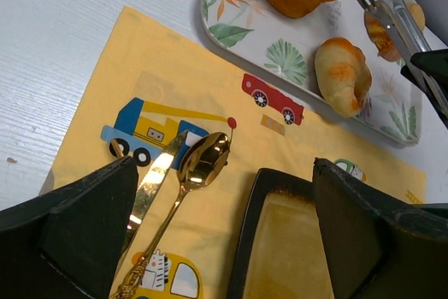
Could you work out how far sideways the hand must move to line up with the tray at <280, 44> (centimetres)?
6.3 cm to the right
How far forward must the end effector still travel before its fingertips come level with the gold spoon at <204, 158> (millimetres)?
99 mm
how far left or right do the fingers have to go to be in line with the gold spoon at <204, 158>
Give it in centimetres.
2.5 cm to the left
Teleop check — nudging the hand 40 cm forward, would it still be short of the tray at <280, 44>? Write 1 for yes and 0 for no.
0
